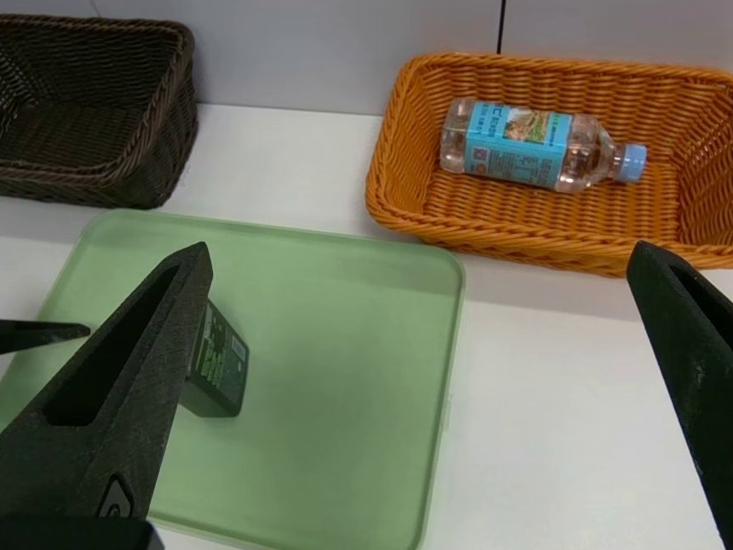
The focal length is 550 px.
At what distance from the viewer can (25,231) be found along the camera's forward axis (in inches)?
22.73

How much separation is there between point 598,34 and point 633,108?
7.4cm

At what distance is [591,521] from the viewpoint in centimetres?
37.4

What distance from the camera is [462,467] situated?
1.323 feet

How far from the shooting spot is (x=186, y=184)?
584mm

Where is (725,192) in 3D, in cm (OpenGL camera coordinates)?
(28.6, 6.6, -43.0)

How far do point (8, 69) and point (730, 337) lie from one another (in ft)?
2.46

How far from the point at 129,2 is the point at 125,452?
58.5 cm

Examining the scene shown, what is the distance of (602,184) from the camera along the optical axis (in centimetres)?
50.4

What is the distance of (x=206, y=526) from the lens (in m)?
0.40

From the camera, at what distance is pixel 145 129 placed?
1.591ft

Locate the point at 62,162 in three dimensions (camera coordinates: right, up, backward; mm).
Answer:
(-335, 124, -603)

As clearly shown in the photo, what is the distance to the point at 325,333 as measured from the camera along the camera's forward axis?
47.2 centimetres

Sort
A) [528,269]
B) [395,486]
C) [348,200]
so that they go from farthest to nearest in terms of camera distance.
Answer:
[348,200] > [528,269] > [395,486]

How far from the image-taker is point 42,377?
0.48 metres

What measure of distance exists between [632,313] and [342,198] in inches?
11.22

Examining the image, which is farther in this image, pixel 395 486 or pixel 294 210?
pixel 294 210

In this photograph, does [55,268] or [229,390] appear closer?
[229,390]

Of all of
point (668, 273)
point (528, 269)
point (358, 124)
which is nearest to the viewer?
point (668, 273)

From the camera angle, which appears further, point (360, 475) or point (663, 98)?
point (663, 98)

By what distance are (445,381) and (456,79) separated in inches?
11.11

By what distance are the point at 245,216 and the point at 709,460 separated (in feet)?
1.67

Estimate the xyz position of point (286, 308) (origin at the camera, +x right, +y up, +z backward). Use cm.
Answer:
(-7.1, -3.0, -48.9)
